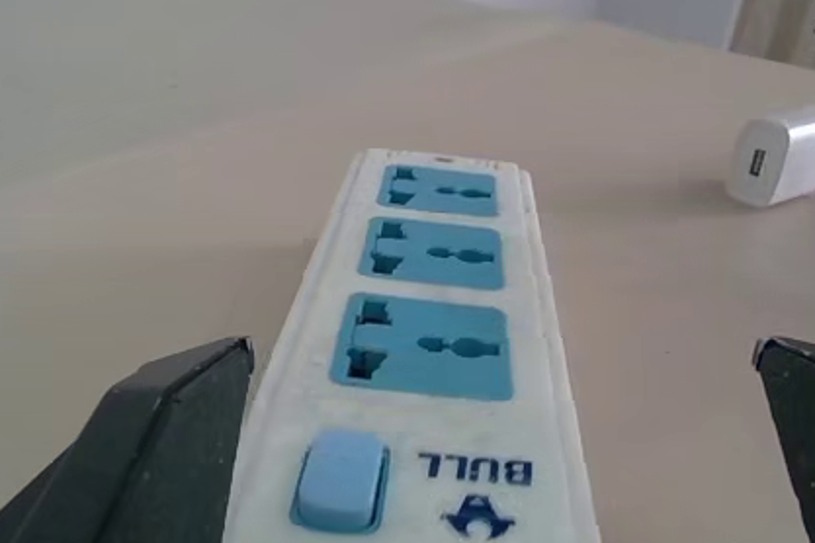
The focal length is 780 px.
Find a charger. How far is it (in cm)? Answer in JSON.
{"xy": [784, 157], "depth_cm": 29.9}
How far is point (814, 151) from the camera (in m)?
0.314
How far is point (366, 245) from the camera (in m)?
0.173
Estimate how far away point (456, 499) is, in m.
0.105
